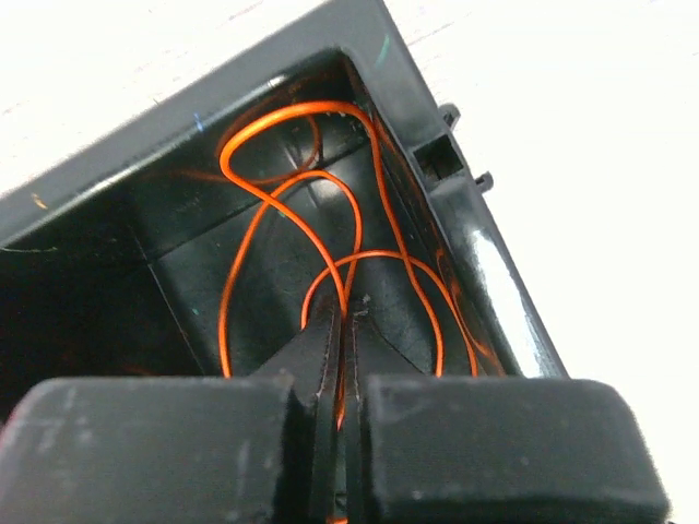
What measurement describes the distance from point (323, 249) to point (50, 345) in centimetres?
8.4

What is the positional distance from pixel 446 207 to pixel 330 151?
0.068 meters

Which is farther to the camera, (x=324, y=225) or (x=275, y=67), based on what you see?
(x=324, y=225)

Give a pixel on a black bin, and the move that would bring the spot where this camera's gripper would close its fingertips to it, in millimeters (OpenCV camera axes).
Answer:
(164, 142), offset (-34, -41, -66)

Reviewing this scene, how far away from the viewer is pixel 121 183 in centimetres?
8.8

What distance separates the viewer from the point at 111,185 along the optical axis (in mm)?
86

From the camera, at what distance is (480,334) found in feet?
0.309

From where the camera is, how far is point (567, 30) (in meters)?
0.143

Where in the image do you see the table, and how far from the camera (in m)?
[594,109], 0.144 m

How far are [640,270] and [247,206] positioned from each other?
0.454 feet

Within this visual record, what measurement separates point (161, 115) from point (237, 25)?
0.094 meters

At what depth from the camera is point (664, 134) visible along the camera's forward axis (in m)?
0.142

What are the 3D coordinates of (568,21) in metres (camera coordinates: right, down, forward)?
(0.074, -0.081, 0.143)

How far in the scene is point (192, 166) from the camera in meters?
0.096

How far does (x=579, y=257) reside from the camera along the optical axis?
14.8 cm

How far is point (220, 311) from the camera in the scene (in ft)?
0.517

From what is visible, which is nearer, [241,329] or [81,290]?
[81,290]

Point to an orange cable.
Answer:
(285, 109)

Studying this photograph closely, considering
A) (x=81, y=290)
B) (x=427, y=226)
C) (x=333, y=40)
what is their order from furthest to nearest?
(x=81, y=290) > (x=427, y=226) > (x=333, y=40)

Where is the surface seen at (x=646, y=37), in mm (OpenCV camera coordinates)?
(98, -74, 141)
